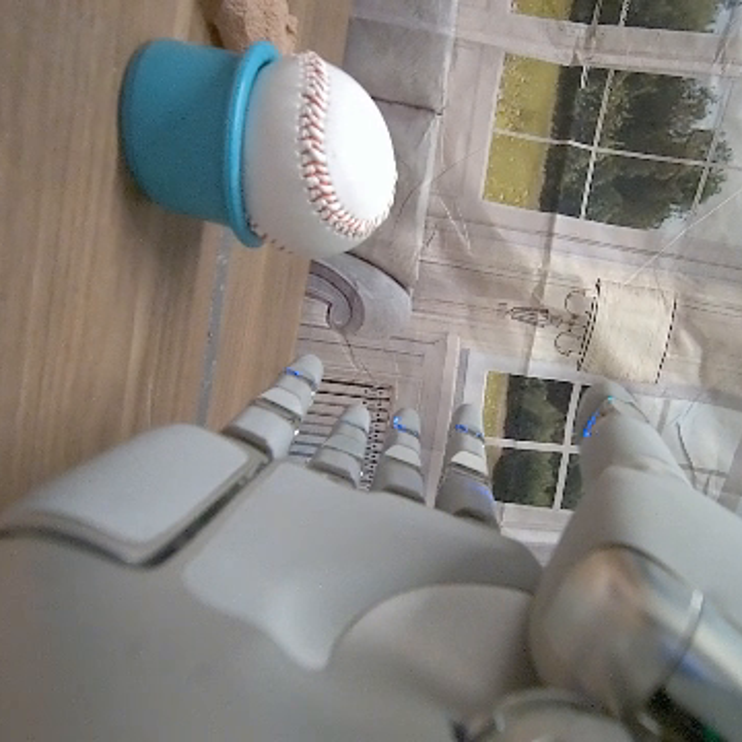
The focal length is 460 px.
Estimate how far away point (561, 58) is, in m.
0.53
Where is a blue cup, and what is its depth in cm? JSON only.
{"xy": [186, 85], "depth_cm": 16.4}
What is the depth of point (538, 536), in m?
0.65
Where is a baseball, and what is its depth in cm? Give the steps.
Position in the image: (320, 155)
Edges: (244, 154), (392, 154)
Size in the image = 392 - 244 = 148 px
Actual size ≈ 5.8 cm
Distance from the camera = focal length × actual size / size in the image = 460 × 5.8 / 148 = 18.0 cm
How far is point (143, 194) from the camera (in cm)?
18.8
